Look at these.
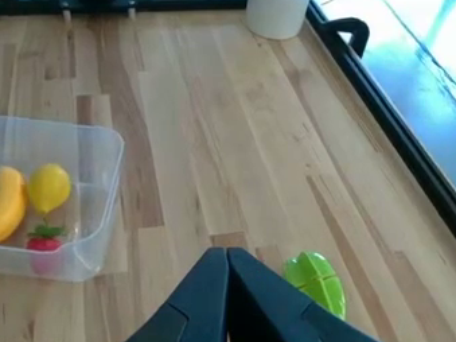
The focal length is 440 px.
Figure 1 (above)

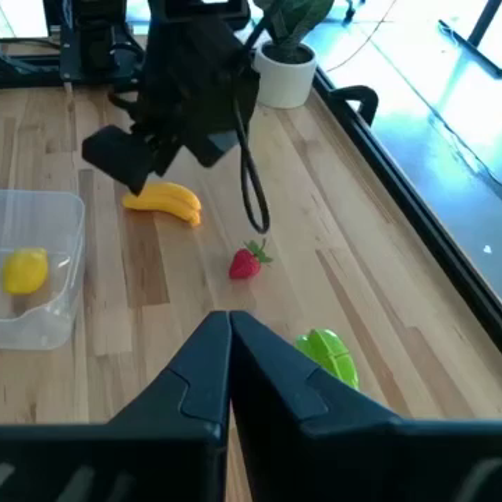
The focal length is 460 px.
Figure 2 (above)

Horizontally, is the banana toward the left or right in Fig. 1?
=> left
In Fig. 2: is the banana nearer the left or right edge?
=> left
